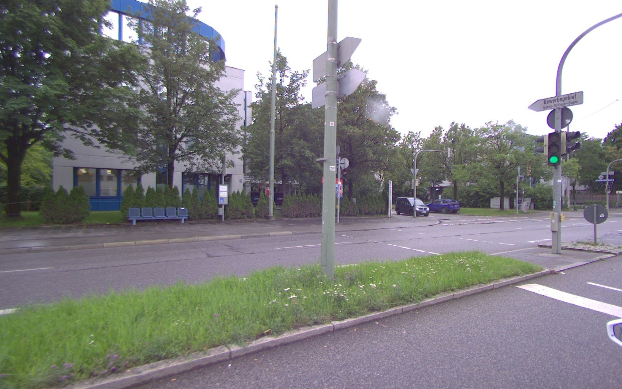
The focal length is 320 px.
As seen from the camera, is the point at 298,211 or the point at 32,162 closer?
the point at 298,211

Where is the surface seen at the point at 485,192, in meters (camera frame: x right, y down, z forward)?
(26.05, -0.65, 48.38)

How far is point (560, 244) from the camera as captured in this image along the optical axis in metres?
9.57

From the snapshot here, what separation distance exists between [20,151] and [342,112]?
16.5 meters

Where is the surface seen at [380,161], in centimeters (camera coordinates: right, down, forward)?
(532, -265, 2520)

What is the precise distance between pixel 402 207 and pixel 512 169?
13.5 meters

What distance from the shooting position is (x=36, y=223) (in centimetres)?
1350

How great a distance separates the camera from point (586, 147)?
53.0 metres

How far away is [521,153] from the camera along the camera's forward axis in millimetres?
33816

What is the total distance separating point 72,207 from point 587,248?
62.6 feet

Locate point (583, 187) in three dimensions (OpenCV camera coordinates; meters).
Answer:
(55.22, -1.92, 65.09)

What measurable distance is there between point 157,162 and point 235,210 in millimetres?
4813

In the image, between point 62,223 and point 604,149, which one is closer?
point 62,223

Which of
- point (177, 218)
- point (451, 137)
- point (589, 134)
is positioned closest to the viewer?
point (177, 218)

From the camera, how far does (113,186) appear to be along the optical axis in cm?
2265

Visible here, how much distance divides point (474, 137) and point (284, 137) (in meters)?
27.0

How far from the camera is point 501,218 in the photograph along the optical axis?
24754mm

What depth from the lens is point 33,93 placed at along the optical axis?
36.6 ft

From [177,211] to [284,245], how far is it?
8.70 meters

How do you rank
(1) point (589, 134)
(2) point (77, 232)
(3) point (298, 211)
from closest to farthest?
(2) point (77, 232), (3) point (298, 211), (1) point (589, 134)

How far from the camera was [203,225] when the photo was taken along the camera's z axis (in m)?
15.4

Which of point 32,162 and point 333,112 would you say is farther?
point 32,162

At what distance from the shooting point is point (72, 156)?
1802 cm
